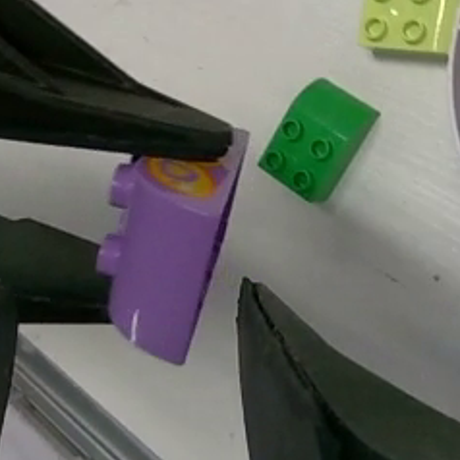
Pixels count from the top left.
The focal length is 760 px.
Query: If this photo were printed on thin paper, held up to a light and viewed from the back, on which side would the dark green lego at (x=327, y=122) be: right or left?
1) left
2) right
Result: 1) left
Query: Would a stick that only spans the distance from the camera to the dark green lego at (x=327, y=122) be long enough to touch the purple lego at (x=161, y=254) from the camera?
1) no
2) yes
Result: 2) yes
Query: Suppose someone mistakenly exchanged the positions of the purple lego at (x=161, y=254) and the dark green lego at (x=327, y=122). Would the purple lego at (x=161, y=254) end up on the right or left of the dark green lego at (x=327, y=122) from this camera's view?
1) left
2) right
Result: 2) right
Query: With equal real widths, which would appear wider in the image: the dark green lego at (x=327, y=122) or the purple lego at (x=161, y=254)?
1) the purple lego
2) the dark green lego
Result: 1) the purple lego
